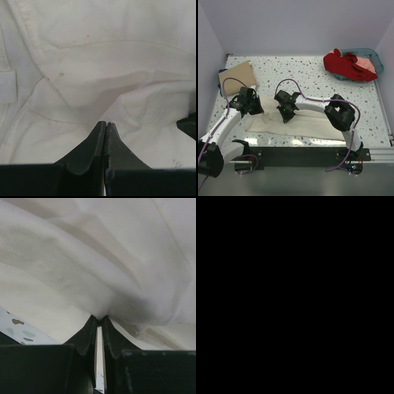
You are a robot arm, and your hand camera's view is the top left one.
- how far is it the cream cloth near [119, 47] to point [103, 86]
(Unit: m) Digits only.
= 0.046
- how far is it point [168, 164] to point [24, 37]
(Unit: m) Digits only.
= 0.252
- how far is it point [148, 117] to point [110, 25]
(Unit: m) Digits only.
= 0.117
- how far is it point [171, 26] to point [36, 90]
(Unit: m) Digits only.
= 0.162
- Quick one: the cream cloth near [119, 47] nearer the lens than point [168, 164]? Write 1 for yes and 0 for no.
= 1
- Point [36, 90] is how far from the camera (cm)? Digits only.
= 19.7
